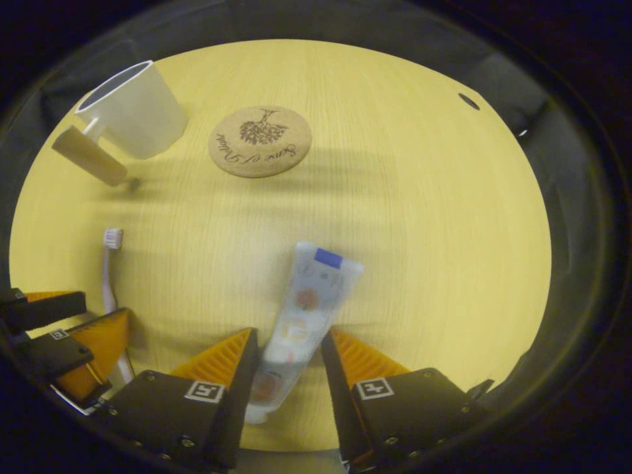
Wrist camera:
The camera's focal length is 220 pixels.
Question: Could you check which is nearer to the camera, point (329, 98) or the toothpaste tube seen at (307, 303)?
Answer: The toothpaste tube seen at (307, 303)

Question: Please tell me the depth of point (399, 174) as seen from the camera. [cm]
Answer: 17.4 cm

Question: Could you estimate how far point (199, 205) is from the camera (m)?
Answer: 0.145 m

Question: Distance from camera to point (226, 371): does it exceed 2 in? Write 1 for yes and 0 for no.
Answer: 1

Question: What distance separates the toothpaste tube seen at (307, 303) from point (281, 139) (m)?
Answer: 0.146 m

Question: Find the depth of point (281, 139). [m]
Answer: 0.161 m

